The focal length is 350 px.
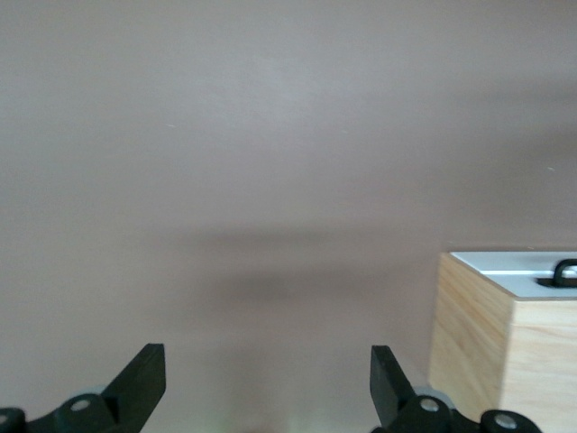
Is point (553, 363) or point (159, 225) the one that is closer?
point (553, 363)

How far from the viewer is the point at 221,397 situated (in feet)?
2.148

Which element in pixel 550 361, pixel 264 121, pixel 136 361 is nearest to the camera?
pixel 136 361

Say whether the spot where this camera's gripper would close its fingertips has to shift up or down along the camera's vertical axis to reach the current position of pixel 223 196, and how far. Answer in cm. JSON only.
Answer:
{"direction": "up", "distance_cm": 10.2}

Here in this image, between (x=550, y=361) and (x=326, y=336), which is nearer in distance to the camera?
(x=550, y=361)

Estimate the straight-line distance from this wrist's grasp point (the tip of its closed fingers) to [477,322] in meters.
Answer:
0.422

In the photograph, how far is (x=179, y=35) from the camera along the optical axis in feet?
1.709

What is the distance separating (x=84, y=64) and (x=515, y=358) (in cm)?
71.6

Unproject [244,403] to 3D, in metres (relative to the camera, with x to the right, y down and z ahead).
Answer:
(-0.088, 0.348, 0.659)

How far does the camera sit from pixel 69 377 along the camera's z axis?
2.089 ft

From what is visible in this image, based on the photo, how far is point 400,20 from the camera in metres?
0.526

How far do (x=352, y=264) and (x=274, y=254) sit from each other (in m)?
0.137

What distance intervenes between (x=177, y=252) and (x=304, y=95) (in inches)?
13.08

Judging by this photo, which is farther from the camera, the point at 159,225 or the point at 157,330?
the point at 157,330

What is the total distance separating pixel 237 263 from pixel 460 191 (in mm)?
396

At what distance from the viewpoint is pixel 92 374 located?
2.089 feet

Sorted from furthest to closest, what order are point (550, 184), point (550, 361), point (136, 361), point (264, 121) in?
point (550, 184), point (264, 121), point (550, 361), point (136, 361)

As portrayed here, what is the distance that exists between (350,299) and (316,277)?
73mm

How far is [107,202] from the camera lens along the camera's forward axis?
0.571m

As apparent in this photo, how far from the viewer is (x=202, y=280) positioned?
23.81 inches

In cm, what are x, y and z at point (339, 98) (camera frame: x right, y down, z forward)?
(7.6, -19.1, 54.8)

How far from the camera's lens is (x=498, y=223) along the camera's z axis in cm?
59.9

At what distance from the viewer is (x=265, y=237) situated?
0.592 metres

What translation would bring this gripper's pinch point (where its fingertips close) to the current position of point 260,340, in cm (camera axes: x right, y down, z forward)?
(-4.6, 15.5, 46.7)

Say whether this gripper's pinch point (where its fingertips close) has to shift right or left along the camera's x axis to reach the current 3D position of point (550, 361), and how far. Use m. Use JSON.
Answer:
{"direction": "right", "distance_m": 0.320}

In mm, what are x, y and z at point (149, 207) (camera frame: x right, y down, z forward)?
(-235, -21, 575)

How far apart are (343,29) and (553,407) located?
581 millimetres
